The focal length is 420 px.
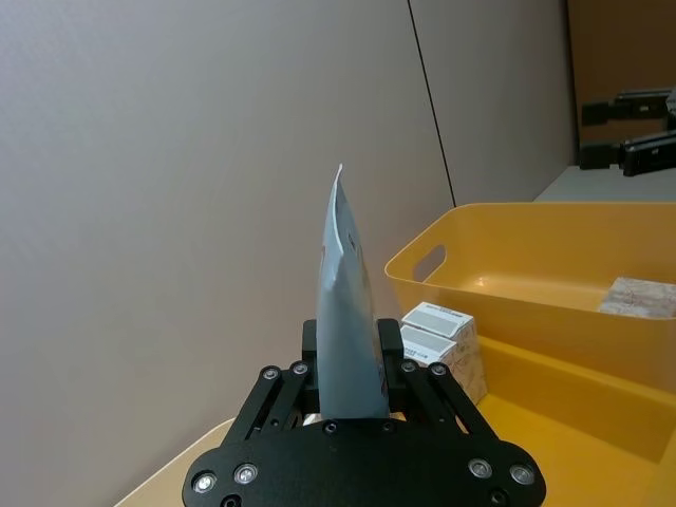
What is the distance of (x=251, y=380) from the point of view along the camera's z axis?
43.8 centimetres

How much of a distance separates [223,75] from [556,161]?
2.389 feet

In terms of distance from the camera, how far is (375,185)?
0.524 metres

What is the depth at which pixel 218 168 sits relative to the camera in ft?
1.271

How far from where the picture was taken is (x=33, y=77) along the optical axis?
291mm

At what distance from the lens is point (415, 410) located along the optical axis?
148mm

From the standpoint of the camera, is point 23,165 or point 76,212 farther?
point 76,212

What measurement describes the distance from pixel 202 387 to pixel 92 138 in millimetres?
240

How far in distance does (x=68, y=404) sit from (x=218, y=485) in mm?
285

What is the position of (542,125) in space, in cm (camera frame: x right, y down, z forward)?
(39.5, -25.1, 79.3)

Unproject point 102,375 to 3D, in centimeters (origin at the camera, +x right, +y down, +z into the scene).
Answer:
(-19.4, 9.9, 34.2)

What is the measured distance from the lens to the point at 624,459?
328 millimetres

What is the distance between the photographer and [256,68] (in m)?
0.400

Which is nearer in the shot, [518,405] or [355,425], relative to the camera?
[355,425]

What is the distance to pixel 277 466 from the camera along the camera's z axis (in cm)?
11.8

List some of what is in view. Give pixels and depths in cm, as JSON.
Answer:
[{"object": "deep tub", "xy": [496, 277], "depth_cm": 60.2}]

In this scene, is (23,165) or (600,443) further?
(600,443)

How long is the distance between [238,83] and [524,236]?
403 mm
